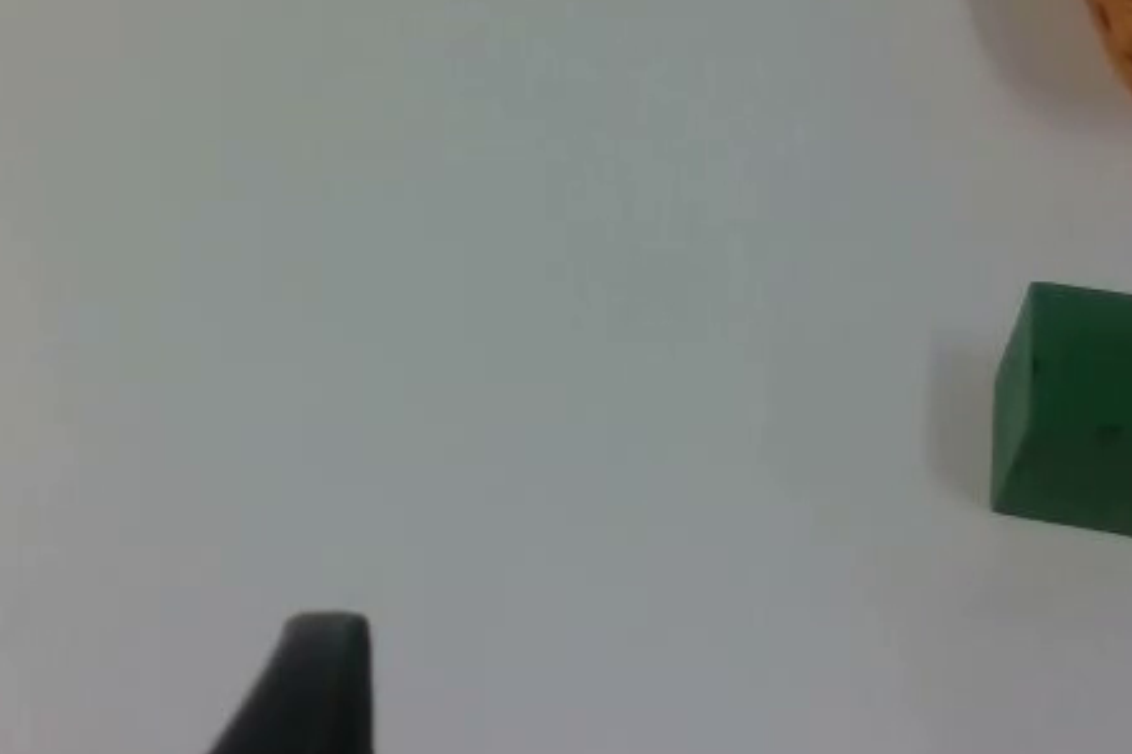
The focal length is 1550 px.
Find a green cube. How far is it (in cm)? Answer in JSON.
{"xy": [1105, 377], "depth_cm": 41.7}
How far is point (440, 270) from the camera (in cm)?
51.9
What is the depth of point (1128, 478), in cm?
42.0
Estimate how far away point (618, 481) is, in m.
0.46
